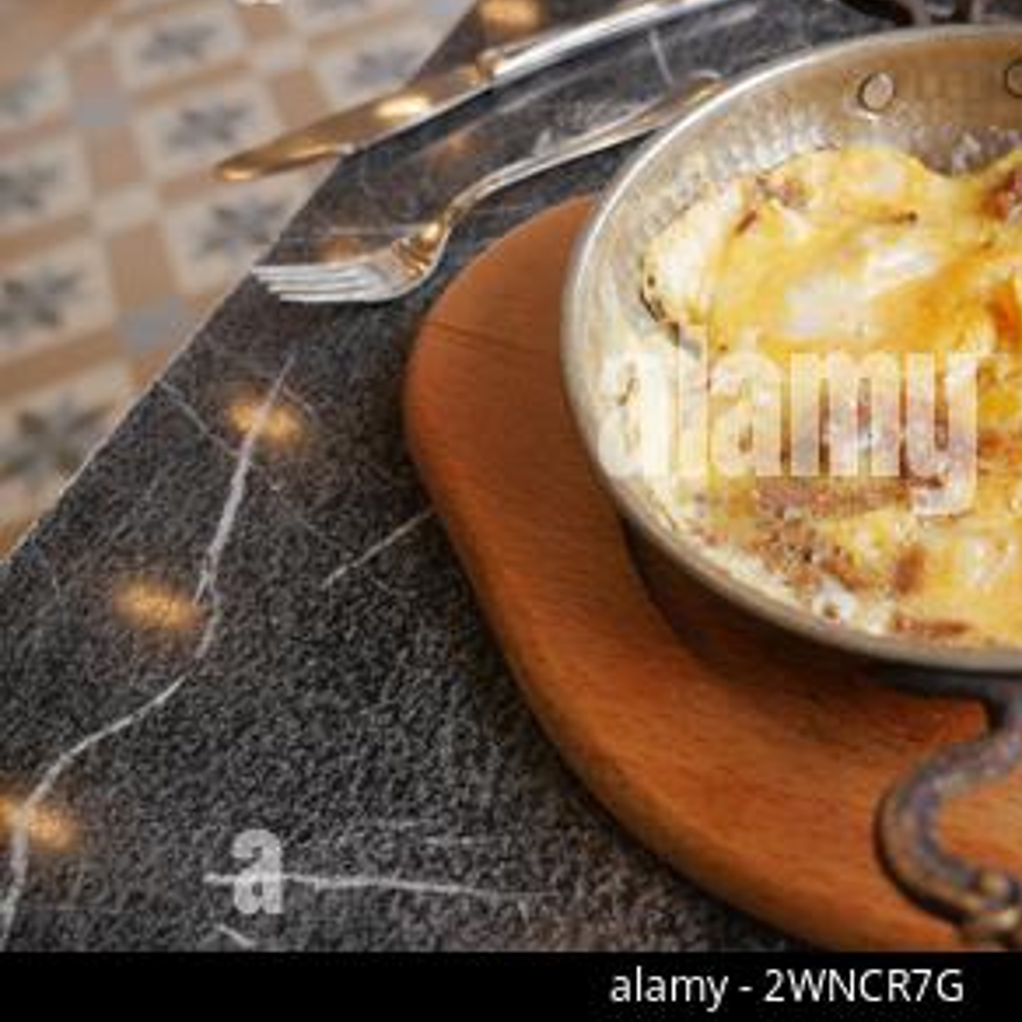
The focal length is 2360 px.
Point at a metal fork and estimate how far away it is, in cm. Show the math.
Location: (439, 229)
Endpoints: (285, 299), (719, 78)
Size in the image = √((719 - 285)² + (299 - 78)²) = 487 px
Actual size ≈ 12.8 cm
Depth = focal length × actual size / size in the image = 2360 × 12.8 / 487 = 62.0 cm
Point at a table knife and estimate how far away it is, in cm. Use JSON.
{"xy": [488, 75], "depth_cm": 67.2}
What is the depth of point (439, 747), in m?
0.52
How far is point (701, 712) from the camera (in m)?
0.51
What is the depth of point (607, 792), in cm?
50.3
